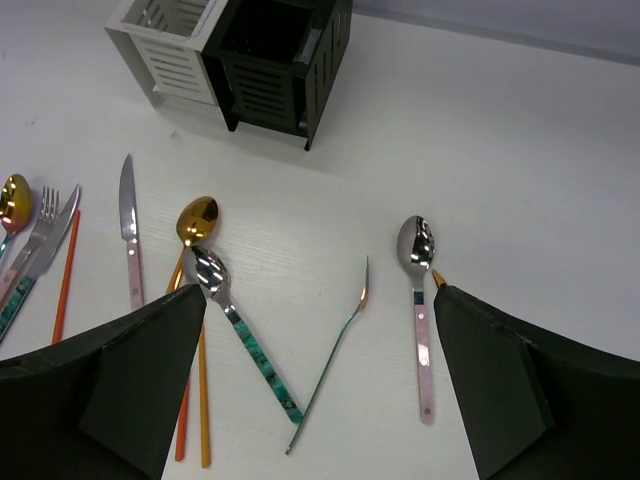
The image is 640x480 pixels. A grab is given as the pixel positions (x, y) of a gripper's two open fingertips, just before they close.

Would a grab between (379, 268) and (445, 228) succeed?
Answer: Yes

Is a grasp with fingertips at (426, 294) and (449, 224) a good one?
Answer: No

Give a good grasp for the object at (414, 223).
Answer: [[386, 242], [441, 254]]

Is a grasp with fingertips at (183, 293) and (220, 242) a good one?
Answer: Yes

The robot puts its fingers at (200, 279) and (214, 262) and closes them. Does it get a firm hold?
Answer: No

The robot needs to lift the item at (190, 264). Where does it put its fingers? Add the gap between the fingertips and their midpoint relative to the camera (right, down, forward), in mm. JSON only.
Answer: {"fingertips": [[189, 293], [225, 250]], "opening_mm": 60, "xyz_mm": [-118, 36, 431]}

